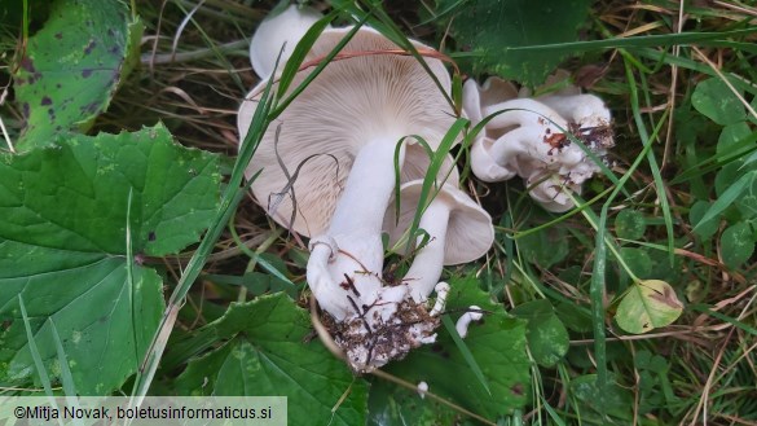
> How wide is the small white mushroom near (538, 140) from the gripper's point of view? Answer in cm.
4.4 centimetres
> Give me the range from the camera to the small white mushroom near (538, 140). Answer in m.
Roughly 0.391 metres.
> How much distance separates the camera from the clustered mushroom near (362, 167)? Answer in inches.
Somewhere near 15.8 inches.
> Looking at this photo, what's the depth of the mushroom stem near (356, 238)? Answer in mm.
About 380 millimetres from the camera.
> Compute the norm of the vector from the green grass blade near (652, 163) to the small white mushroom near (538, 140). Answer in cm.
My estimate is 5.3 centimetres.
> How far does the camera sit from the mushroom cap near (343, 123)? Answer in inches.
16.3 inches, roughly.
